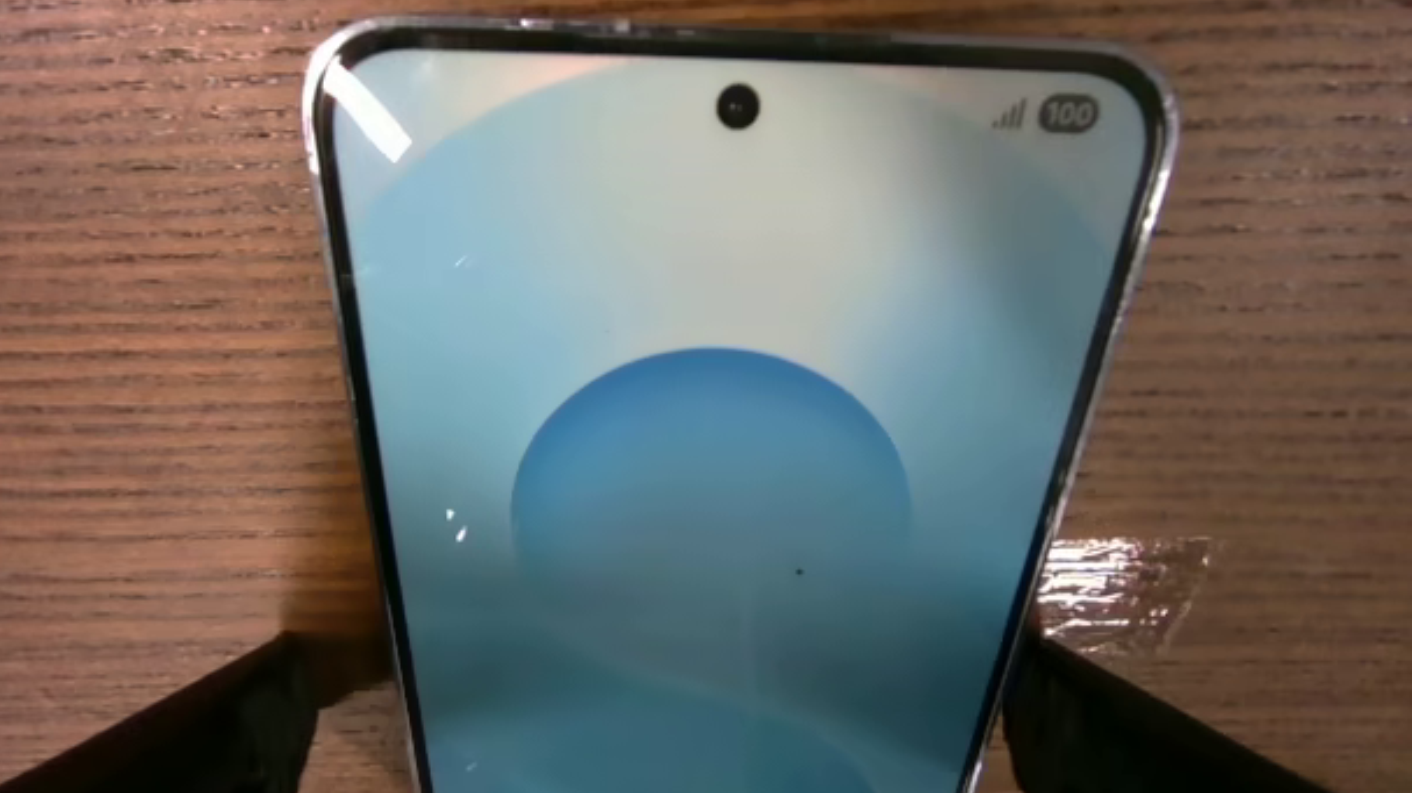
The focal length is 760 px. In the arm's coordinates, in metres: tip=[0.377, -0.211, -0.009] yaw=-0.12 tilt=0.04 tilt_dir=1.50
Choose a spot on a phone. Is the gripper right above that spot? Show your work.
Phone: pixel (731, 256)
Spot straight below the gripper: (661, 678)
Gap right in the image ~ 0.006 m
Gap up in the image ~ 0.055 m
Image right, in the arm's axes = (cos(yaw), sin(yaw)) = (cos(-0.12), sin(-0.12)) = (0.993, -0.120)
Image up, in the arm's axes = (-sin(yaw), cos(yaw)) = (0.120, 0.993)
Move = gap right * image right + gap up * image up = 0.006 * (0.993, -0.120) + 0.055 * (0.120, 0.993) = (0.013, 0.054) m
Goal = tip + move = (0.377, -0.211) + (0.013, 0.054) = (0.390, -0.157) m
Length of the move = sqrt(0.013**2 + 0.054**2) = 0.056 m
Lined up (within 0.02 m)? 0.056 >= 0.02, so no
